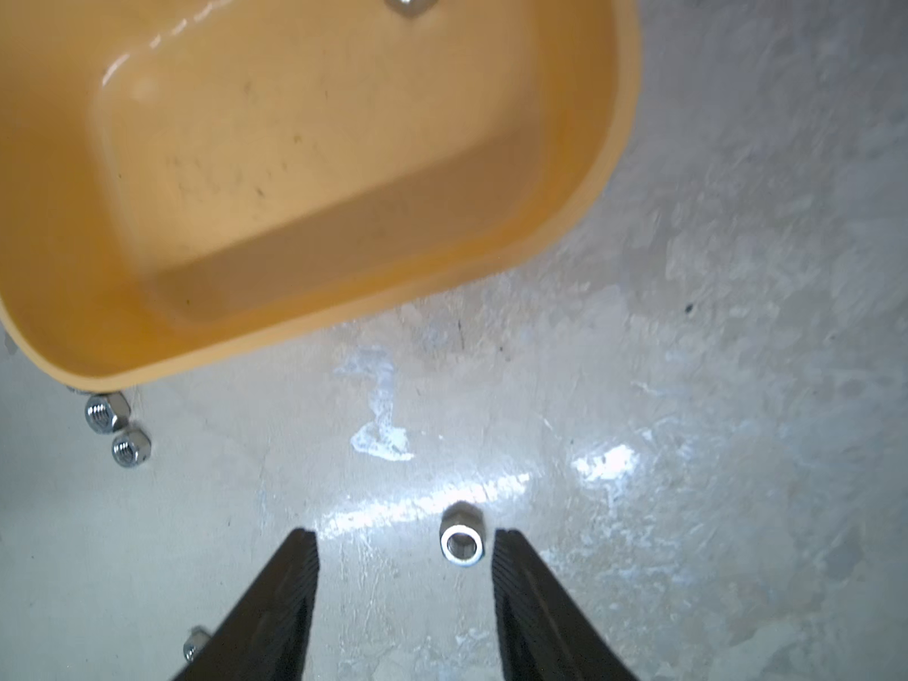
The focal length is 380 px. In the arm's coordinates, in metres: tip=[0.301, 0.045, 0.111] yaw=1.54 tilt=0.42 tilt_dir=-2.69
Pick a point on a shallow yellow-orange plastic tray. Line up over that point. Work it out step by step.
Shallow yellow-orange plastic tray: at (224, 173)
Where the gripper would land: (448, 423)
Offset right in the image ≈ -0.115 m
Offset up in the image ≈ 0.118 m
Image right, in the arm's axes = (cos(yaw), sin(yaw)) = (cos(1.54), sin(1.54)) = (0.031, 1.000)
Image up, in the arm's axes = (-sin(yaw), cos(yaw)) = (-1.000, 0.031)
Move = offset right * image right + offset up * image up = -0.115 * (0.031, 1.000) + 0.118 * (-1.000, 0.031) = (-0.122, -0.111) m
Goal = tip + move = (0.301, 0.045) + (-0.122, -0.111) = (0.179, -0.066) m
Distance to move = sqrt((-0.122)^2 + (-0.111)^2) = 0.165 m
Lined up to begin with (within 0.02 m)? 0.165 >= 0.02, so no
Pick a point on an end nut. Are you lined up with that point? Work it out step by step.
End nut: at (106, 407)
Where the gripper would land: (448, 423)
Offset right in the image ≈ -0.207 m
Offset up in the image ≈ -0.003 m
Image right, in the arm's axes = (cos(yaw), sin(yaw)) = (cos(1.54), sin(1.54)) = (0.031, 1.000)
Image up, in the arm's axes = (-sin(yaw), cos(yaw)) = (-1.000, 0.031)
Move = offset right * image right + offset up * image up = -0.207 * (0.031, 1.000) + (-0.003) * (-1.000, 0.031) = (-0.003, -0.207) m
Goal = tip + move = (0.301, 0.045) + (-0.003, -0.207) = (0.298, -0.162) m
Distance to move = sqrt((-0.003)^2 + (-0.207)^2) = 0.207 m
Lined up (within 0.02 m)? 0.207 >= 0.02, so no
